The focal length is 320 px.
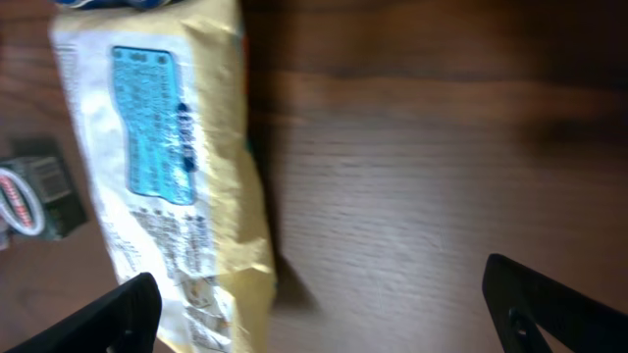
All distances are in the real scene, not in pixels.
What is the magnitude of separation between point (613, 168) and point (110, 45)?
188 millimetres

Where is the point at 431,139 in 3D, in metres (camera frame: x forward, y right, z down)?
(0.133, 0.050, -0.015)

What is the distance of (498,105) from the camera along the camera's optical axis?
0.119m

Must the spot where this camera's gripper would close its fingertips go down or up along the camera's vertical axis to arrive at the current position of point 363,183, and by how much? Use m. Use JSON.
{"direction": "up", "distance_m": 0.031}

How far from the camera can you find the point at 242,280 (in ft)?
0.551

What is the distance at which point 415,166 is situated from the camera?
0.139m

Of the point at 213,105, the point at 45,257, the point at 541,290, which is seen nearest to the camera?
the point at 541,290

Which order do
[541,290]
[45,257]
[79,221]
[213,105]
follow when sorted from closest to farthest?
1. [541,290]
2. [213,105]
3. [79,221]
4. [45,257]

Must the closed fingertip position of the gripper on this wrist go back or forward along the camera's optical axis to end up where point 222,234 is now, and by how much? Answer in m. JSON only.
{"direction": "forward", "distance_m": 0.049}

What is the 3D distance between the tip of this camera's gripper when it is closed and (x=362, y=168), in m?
0.070

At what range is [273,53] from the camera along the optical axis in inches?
5.72

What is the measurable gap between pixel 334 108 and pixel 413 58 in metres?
0.039

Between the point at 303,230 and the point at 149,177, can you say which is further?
the point at 303,230

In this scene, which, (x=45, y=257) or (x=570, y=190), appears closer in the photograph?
(x=570, y=190)

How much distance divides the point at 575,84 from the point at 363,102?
0.074m

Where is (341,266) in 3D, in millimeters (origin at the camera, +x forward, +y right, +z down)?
(173, 17, 50)

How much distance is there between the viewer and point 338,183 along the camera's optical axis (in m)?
0.156

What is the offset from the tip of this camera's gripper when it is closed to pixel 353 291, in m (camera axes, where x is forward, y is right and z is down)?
(0.081, 0.024, 0.030)

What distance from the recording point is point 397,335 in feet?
0.576

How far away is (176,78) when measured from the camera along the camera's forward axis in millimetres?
110

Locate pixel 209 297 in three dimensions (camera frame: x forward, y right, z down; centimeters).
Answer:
(16.6, -5.3, 6.4)

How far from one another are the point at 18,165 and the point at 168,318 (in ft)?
0.505

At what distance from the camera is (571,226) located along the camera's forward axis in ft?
0.407

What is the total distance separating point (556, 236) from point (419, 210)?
0.054m

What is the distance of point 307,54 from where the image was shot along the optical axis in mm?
139

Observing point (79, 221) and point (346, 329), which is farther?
point (79, 221)

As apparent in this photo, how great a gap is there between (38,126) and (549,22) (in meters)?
0.308
